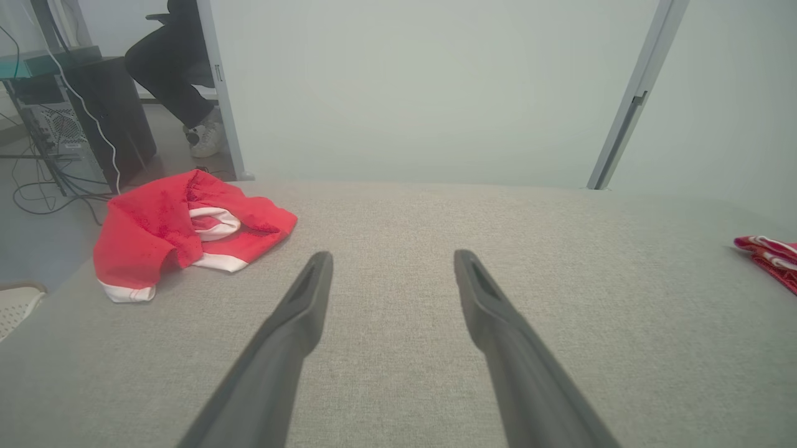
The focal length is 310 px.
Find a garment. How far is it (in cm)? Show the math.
Position in the image: (183, 223)
Edges: (172, 176), (202, 265)
Size in pixels = √((202 - 172)² + (265 - 176)²) = 94 px
Physical size ≈ 10.4 cm
Distance = focal length · physical size / size in pixels = 310 · 10.4 / 94 = 34.3 cm
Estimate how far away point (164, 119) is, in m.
2.145
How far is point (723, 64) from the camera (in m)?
0.692
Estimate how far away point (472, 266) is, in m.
0.095
